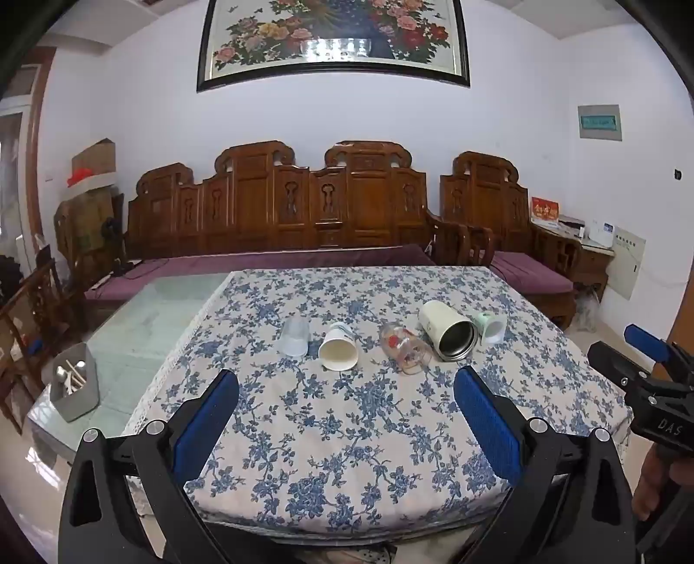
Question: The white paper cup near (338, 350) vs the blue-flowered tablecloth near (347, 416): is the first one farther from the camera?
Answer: Yep.

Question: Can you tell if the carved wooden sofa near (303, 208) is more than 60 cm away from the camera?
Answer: Yep.

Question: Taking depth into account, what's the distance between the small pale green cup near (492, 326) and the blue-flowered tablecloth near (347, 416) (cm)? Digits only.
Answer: 36.6

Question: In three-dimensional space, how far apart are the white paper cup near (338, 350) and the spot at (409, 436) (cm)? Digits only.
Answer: 19.4

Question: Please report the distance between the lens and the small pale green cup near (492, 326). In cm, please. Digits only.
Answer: 51.8

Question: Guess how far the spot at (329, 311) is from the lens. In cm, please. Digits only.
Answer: 66.7

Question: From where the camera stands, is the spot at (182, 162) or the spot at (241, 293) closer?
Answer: spot at (241, 293)

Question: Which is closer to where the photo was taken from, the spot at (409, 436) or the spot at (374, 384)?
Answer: spot at (409, 436)

